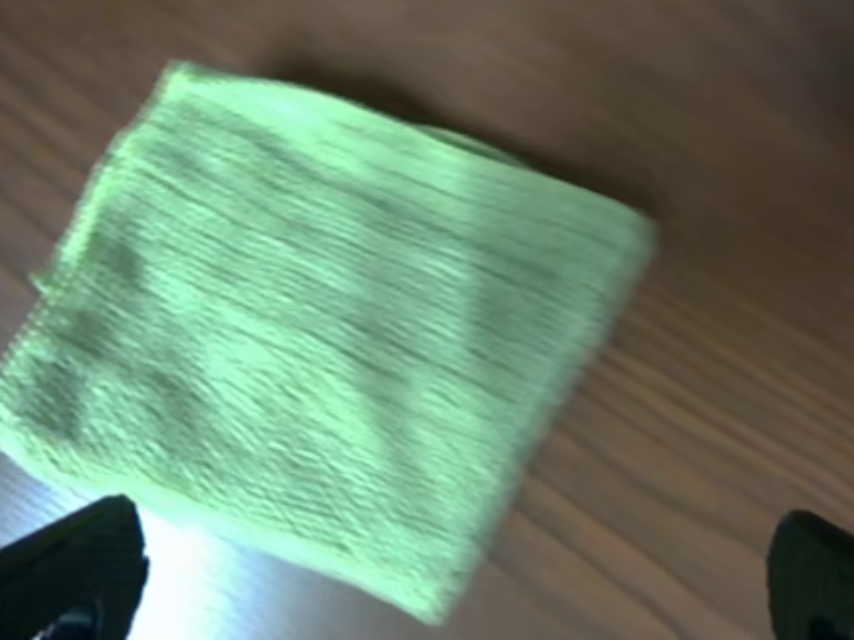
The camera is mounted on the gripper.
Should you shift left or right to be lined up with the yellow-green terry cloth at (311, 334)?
left

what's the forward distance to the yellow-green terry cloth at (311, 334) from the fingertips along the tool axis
9.4 cm

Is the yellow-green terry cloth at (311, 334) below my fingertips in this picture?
no

